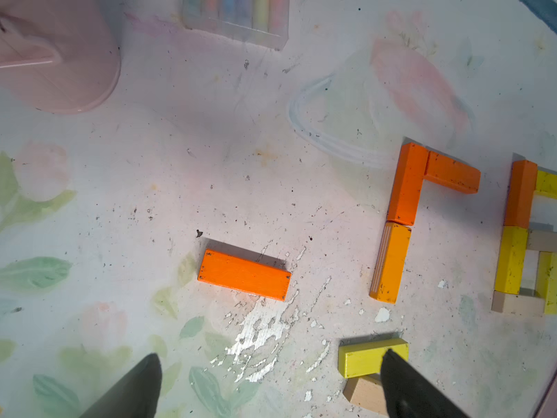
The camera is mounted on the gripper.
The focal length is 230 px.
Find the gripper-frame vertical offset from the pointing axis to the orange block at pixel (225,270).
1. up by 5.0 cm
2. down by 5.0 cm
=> 2. down by 5.0 cm
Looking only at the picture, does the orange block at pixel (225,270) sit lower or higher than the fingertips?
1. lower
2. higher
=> 2. higher
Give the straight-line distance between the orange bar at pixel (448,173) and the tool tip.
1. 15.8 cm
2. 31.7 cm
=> 2. 31.7 cm
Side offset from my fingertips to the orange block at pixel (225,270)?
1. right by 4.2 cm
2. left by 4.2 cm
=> 2. left by 4.2 cm
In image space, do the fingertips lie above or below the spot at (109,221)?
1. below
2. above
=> 1. below
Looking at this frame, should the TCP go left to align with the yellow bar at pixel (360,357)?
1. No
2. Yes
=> 1. No
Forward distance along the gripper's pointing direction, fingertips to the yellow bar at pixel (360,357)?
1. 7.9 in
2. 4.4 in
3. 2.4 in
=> 2. 4.4 in
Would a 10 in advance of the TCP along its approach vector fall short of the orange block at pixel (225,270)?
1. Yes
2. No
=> 2. No
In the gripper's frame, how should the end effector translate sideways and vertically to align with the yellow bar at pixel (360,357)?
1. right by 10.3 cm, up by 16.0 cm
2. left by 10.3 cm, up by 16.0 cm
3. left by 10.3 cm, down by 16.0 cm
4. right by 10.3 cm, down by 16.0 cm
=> 4. right by 10.3 cm, down by 16.0 cm
